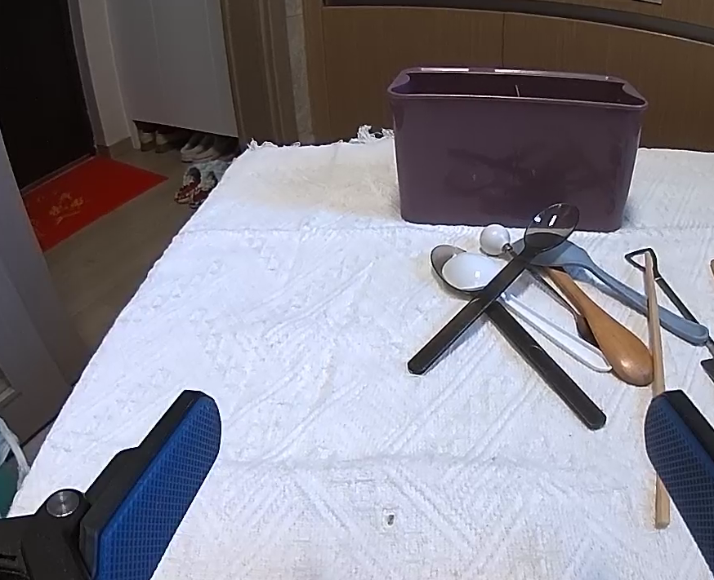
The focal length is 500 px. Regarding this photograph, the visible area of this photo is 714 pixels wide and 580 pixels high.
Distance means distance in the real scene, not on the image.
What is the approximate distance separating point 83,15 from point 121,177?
77.6cm

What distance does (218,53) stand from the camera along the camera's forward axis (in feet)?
5.052

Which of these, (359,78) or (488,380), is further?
(359,78)

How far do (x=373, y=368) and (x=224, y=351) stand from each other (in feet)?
0.303

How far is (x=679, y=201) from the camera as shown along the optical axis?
1.269 ft

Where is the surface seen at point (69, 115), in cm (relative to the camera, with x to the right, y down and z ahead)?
(-139.6, -77.5, 200.1)

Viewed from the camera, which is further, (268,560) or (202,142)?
(202,142)

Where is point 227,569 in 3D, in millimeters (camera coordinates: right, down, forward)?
(-59, 120, 188)

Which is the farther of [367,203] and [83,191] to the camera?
[83,191]

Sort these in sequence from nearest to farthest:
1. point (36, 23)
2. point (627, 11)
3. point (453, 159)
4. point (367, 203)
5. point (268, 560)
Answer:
1. point (268, 560)
2. point (453, 159)
3. point (367, 203)
4. point (627, 11)
5. point (36, 23)

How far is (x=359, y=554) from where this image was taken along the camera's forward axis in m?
0.190

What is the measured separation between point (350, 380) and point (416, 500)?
3.23 inches

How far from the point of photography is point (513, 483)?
0.683ft

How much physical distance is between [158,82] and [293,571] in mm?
2080

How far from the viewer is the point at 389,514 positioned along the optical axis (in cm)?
20.4

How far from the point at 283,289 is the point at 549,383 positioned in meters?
0.184

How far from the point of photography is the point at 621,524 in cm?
17.9

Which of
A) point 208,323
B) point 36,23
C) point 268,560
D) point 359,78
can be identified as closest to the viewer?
point 268,560

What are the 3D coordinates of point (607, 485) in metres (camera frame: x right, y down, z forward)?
(0.110, 0.092, 0.196)

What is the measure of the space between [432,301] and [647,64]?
0.703m

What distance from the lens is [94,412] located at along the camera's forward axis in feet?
0.865

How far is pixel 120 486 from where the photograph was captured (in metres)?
0.078

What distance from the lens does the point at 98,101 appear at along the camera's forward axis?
79.30 inches
